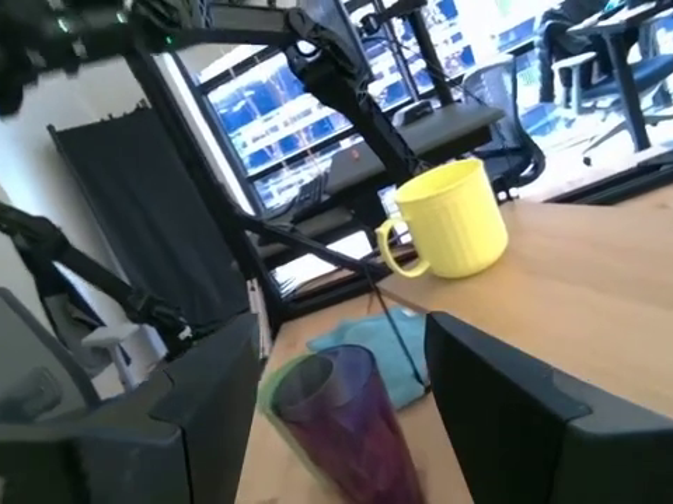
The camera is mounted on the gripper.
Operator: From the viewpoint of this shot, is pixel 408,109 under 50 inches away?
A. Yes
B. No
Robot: B. No
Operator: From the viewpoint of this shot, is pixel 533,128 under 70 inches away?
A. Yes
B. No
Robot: B. No
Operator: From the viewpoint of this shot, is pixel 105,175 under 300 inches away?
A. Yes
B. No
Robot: A. Yes
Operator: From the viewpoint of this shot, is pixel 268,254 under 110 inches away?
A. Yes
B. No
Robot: A. Yes
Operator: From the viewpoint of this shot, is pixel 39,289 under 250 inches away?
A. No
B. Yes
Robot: B. Yes
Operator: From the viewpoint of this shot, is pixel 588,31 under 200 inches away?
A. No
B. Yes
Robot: B. Yes
